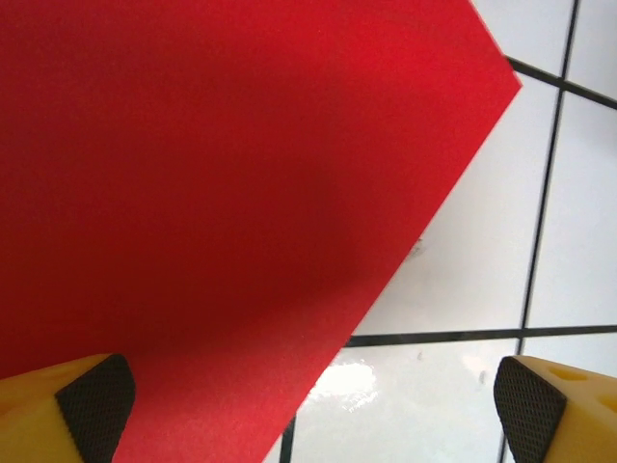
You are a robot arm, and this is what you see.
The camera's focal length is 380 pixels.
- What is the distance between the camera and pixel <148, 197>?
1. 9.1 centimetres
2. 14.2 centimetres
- 1
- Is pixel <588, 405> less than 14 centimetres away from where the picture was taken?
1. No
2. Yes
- 2
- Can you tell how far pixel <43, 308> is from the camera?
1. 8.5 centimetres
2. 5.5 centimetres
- 1
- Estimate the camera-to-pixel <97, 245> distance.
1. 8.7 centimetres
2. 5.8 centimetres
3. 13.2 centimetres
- 1
